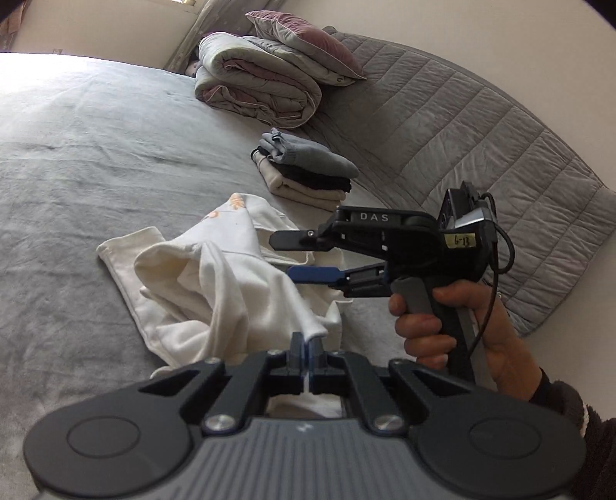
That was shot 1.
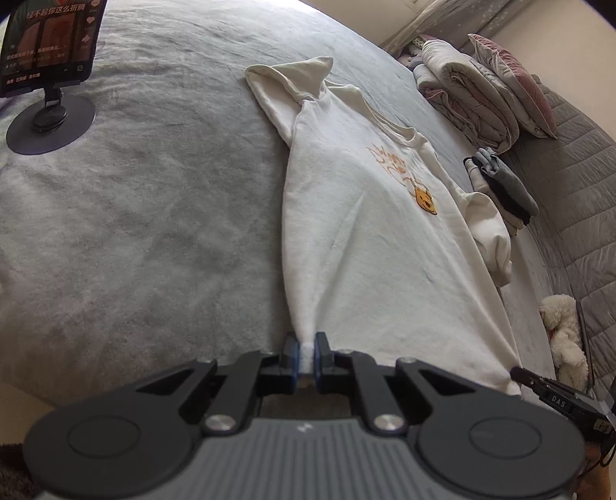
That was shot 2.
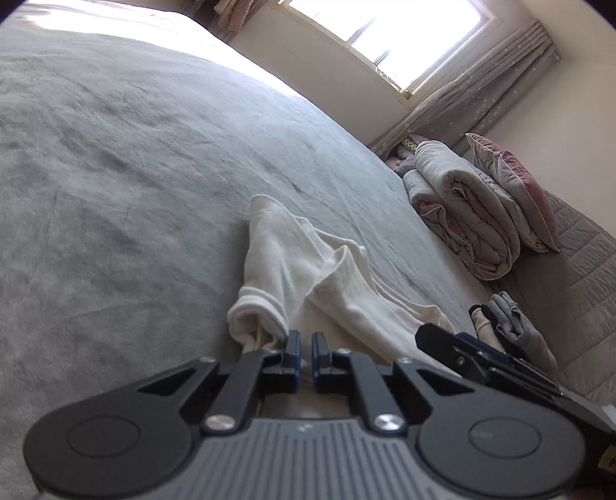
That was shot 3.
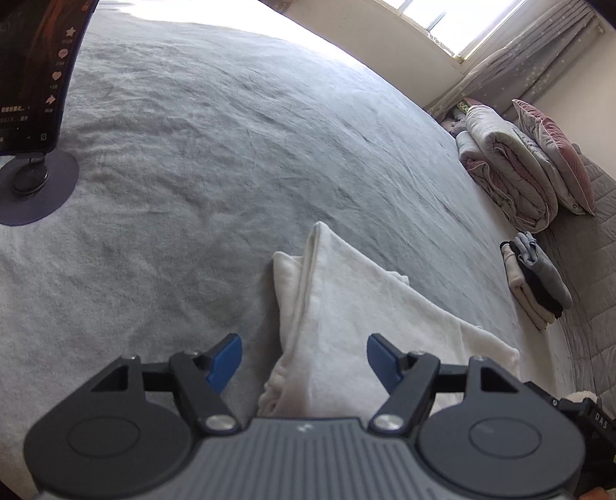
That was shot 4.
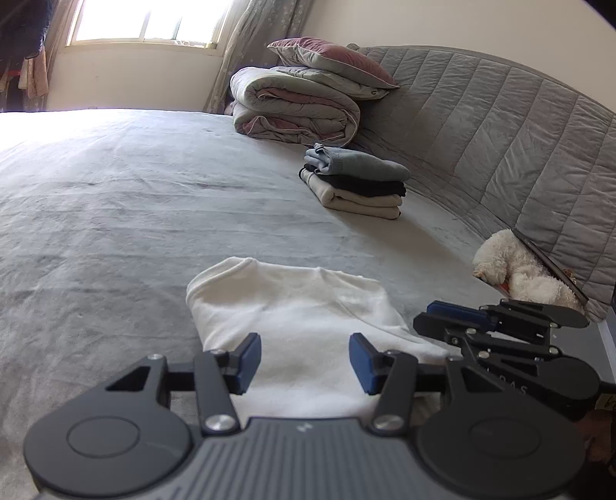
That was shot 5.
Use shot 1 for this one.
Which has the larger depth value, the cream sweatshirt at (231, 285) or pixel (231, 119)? Pixel (231, 119), by depth.
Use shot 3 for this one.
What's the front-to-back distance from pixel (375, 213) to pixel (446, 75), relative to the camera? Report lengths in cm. Around 125.1 cm, I think.
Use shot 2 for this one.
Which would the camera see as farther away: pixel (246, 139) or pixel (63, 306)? My answer is pixel (246, 139).
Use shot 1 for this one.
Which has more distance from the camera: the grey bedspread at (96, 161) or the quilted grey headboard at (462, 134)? The more distant is the quilted grey headboard.
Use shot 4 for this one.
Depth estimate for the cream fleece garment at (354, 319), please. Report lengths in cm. It's about 19.3 cm away.
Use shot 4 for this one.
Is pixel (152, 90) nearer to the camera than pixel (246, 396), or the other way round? Pixel (246, 396) is closest.
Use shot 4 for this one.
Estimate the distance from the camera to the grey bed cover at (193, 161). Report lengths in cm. Somewhere near 22.3 cm.
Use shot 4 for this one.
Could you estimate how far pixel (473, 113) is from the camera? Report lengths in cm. Looks like 111.6 cm.
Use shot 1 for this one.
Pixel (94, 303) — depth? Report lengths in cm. Approximately 21.2 cm.
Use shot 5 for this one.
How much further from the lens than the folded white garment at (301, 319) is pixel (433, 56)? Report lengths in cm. Pixel (433, 56) is farther by 67.5 cm.
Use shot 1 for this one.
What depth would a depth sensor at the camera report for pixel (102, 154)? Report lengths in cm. 36.6 cm, roughly.
